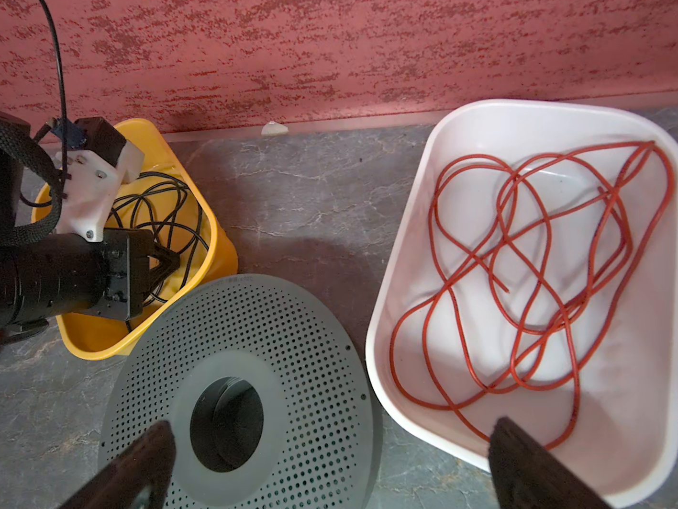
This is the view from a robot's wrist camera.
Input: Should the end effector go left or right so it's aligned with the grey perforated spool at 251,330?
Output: Left, as far as I can tell.
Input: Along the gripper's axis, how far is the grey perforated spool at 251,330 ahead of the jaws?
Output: About 129 millimeters along the axis.
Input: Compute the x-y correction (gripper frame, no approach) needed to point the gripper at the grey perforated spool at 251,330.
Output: It's 53 millimeters to the left and 65 millimeters down.
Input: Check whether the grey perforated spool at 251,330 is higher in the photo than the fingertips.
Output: Yes.
